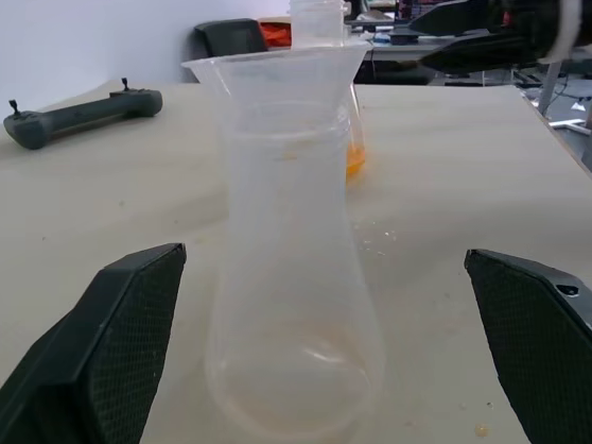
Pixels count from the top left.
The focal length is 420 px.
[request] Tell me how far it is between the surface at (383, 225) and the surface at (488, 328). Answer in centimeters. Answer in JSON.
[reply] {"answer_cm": 23.9}
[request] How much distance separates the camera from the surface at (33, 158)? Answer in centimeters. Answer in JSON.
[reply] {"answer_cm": 52.9}
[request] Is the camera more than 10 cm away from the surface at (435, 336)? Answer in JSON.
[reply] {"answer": true}
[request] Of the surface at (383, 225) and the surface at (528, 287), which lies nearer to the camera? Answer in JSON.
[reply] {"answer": "surface at (528, 287)"}
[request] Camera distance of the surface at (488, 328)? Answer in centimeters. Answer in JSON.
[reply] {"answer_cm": 9.4}
